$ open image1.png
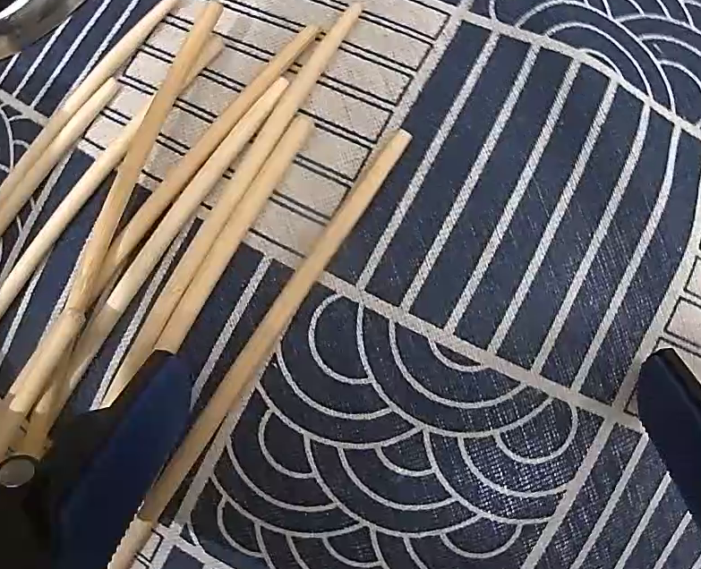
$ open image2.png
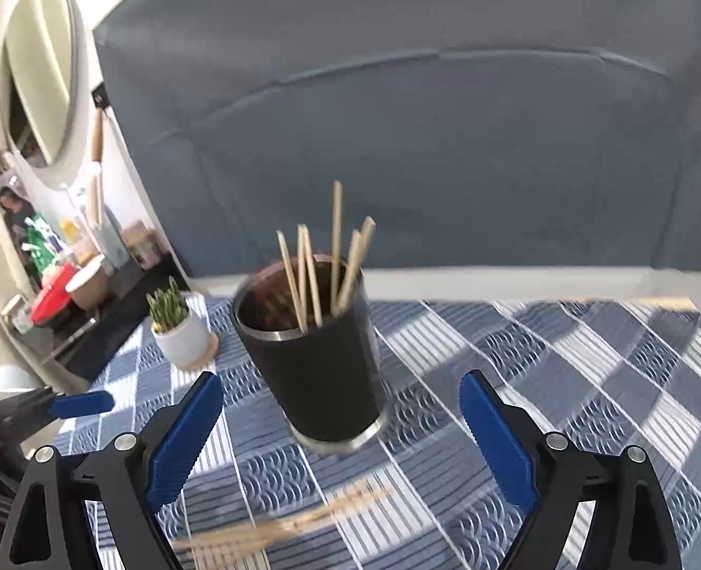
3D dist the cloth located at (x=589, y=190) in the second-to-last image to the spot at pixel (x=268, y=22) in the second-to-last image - 3.5 inches
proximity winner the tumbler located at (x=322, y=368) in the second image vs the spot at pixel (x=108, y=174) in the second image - The tumbler located at (x=322, y=368) in the second image
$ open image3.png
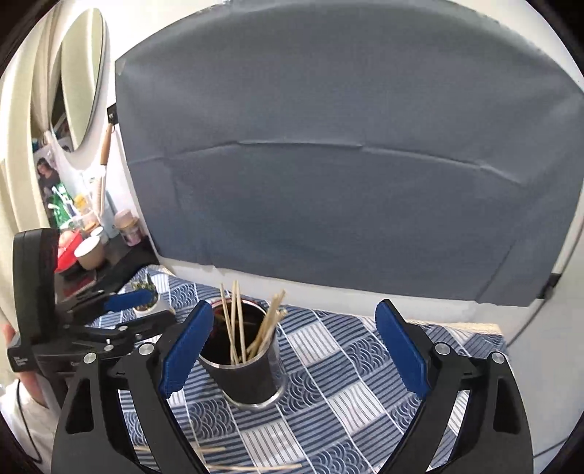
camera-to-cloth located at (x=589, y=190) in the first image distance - 4.6 inches
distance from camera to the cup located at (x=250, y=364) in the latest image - 8.0 inches
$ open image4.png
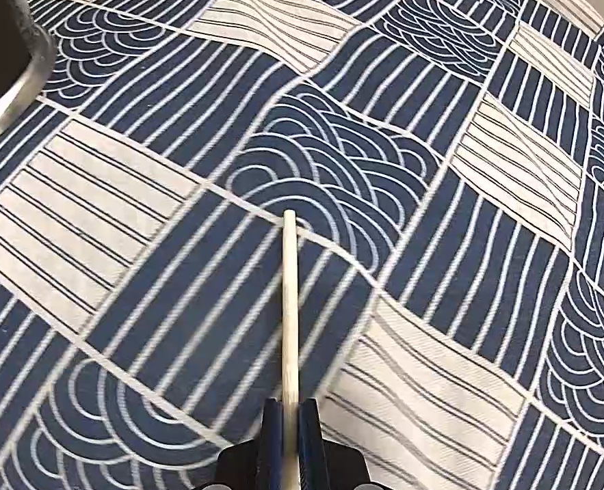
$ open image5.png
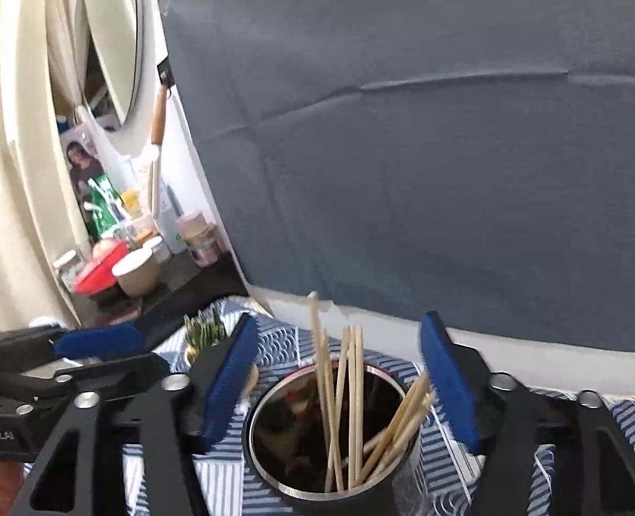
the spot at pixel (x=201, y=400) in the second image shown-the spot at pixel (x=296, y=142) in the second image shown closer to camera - The spot at pixel (x=201, y=400) in the second image shown
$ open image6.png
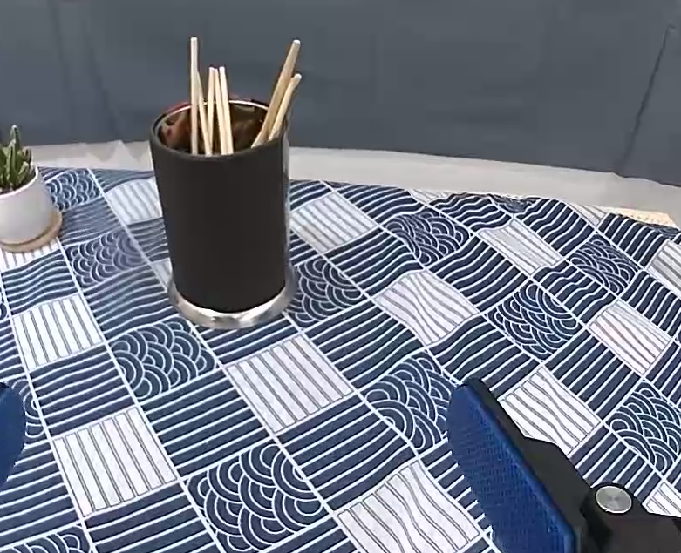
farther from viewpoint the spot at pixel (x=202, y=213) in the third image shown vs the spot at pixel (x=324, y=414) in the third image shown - The spot at pixel (x=202, y=213) in the third image shown
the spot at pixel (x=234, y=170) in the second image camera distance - 18.4 inches
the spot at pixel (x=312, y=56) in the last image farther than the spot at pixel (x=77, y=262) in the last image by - 3.5 inches
